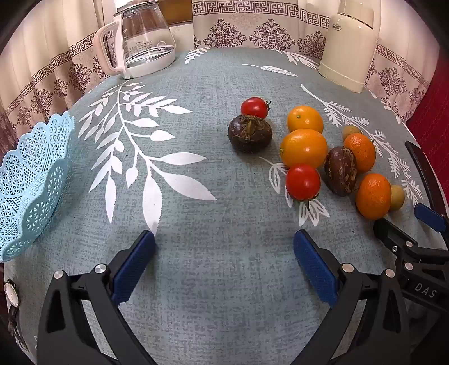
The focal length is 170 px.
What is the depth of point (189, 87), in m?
0.235
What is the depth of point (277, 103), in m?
0.205
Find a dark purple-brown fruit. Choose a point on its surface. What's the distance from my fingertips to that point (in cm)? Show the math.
Where the fingertips would meet: at (222, 229), depth ~ 13.1 cm
Dark purple-brown fruit: at (250, 133), depth ~ 14.1 cm
Forward = object depth - fingertip depth = 14.1 - 13.1 = 1.0 cm
Right of the fingertips ~ 2.3 cm
Down from the fingertips ~ -7.7 cm
Straight-line distance = sqrt(forward**2 + right**2 + down**2) = sqrt(1.0**2 + 2.3**2 + (-7.7)**2) = 8.1 cm
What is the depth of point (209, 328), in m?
0.076
